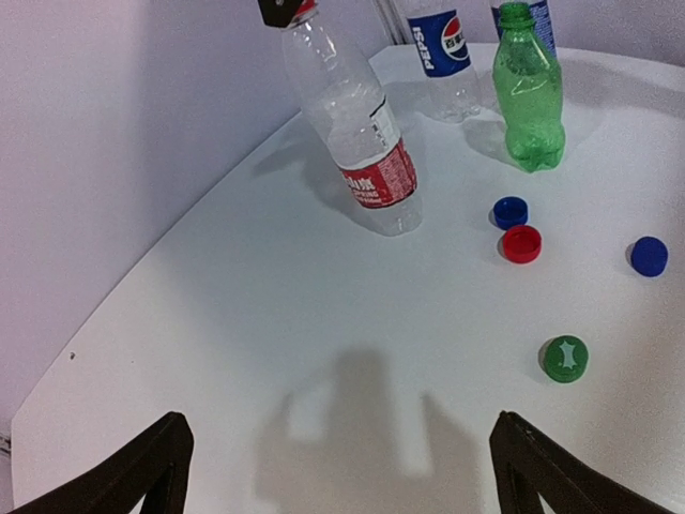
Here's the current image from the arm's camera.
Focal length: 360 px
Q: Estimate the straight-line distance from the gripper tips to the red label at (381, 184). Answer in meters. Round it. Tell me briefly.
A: Something like 0.22 meters.
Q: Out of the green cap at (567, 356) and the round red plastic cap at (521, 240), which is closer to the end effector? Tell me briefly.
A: closer: the green cap
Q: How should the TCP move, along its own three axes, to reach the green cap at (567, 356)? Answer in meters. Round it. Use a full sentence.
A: The gripper should go 0.14 meters to the right, 0.05 meters down and 0.08 meters forward.
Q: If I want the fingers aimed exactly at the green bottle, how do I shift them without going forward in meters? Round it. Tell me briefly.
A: Roughly 0.15 meters to the right and 0.11 meters up.
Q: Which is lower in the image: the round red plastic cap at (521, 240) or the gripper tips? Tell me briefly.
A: The gripper tips are lower in the image.
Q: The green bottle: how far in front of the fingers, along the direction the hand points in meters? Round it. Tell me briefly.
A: 0.22 meters or so.
